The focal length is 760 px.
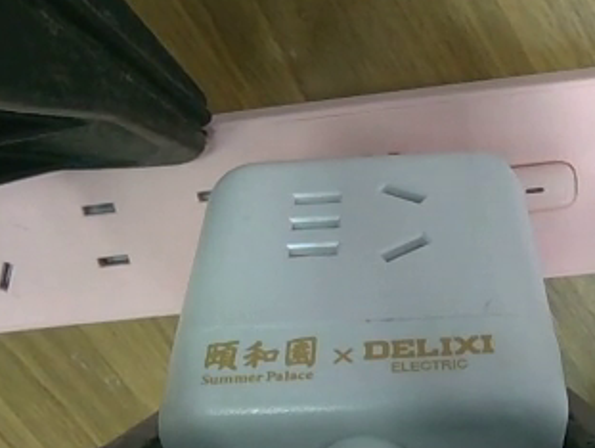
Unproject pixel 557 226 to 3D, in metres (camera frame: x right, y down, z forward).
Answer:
(0.057, 0.000, 0.161)

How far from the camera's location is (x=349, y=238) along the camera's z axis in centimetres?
11.9

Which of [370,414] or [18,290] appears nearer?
[370,414]

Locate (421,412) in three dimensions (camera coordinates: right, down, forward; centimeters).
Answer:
(1.6, 2.4, 9.5)

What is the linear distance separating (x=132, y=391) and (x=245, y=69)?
0.331 ft

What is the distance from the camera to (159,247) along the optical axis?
0.182 m

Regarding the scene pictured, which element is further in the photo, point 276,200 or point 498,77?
point 498,77

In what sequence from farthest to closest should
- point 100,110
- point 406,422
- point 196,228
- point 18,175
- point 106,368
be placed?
point 106,368 > point 196,228 > point 18,175 > point 100,110 > point 406,422

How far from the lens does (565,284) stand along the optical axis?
0.634ft

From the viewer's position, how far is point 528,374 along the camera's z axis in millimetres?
96

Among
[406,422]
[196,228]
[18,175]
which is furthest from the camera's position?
[196,228]

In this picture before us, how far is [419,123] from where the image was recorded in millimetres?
162

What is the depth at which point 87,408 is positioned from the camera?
234 millimetres

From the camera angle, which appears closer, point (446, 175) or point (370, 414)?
point (370, 414)

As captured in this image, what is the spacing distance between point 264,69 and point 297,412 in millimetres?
113

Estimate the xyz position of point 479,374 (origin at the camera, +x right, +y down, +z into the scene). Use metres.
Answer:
(0.024, 0.020, 0.096)

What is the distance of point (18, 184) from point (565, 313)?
0.456ft

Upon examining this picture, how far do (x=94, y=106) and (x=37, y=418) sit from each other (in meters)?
0.147

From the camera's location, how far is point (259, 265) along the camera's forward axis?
4.60 inches

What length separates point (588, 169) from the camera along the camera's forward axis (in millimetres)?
157

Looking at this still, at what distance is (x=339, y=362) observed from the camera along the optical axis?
100 millimetres

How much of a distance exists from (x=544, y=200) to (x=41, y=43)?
0.102 m

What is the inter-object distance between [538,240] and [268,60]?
0.079 metres
